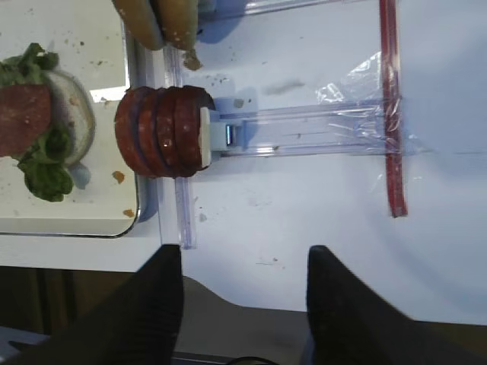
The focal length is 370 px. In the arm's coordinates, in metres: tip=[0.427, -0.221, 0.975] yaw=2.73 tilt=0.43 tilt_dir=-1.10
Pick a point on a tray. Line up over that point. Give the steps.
Tray: at (92, 46)
Going straight down, the gripper lands at: (315, 181)
Error right in the picture: about -0.193 m
Error up in the picture: about 0.109 m
Picture right, in the arm's axes = (cos(yaw), sin(yaw)) = (cos(2.73), sin(2.73)) = (-0.916, 0.400)
Picture up, in the arm's axes = (-sin(yaw), cos(yaw)) = (-0.400, -0.916)
Move = error right * picture right + error up * picture up = -0.193 * (-0.916, 0.400) + 0.109 * (-0.400, -0.916) = (0.133, -0.177) m
New position = tip + move = (0.427, -0.221) + (0.133, -0.177) = (0.560, -0.398) m
Length of the move = sqrt(0.133^2 + (-0.177)^2) = 0.221 m
Lined up before moving (within 0.02 m)? 0.221 >= 0.02, so no
